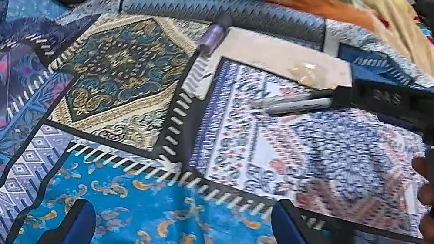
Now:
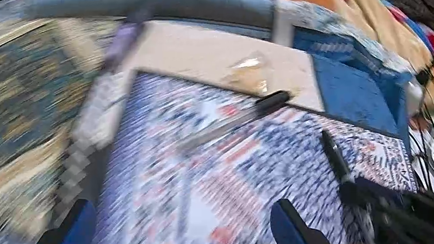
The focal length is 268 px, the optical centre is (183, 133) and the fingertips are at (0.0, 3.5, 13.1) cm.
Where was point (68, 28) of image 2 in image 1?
[166, 24]
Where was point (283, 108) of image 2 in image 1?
[326, 96]
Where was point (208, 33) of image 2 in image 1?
[273, 40]
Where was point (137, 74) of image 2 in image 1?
[223, 60]
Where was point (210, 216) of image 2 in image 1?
[270, 152]
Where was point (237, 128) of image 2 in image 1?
[291, 103]
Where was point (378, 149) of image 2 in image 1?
[398, 137]
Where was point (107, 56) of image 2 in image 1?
[199, 45]
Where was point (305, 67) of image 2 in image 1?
[344, 72]
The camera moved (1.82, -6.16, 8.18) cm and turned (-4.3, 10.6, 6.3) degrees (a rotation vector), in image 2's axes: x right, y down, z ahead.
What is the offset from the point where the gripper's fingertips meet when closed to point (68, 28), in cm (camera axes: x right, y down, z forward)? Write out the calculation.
In image 1: (166, 24)
Lens distortion: too large to triangulate
Estimated depth ≈ 25.4 cm
Right of the camera ≈ -12.3 cm
Down from the camera ≈ -11.2 cm
Offset = (right, down, depth) − fingertips = (-12.3, -11.2, 25.4) − (0.0, 3.5, 13.1) = (-12.3, -14.7, 12.3) cm
Between the fingers? no
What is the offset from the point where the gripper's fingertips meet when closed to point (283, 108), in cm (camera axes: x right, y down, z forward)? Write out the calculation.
In image 1: (326, 96)
Lens distortion: too large to triangulate
Estimated depth ≈ 23.5 cm
Right of the camera ≈ 9.2 cm
Down from the camera ≈ -2.3 cm
Offset = (right, down, depth) − fingertips = (9.2, -2.3, 23.5) − (0.0, 3.5, 13.1) = (9.2, -5.8, 10.4) cm
Between the fingers? no
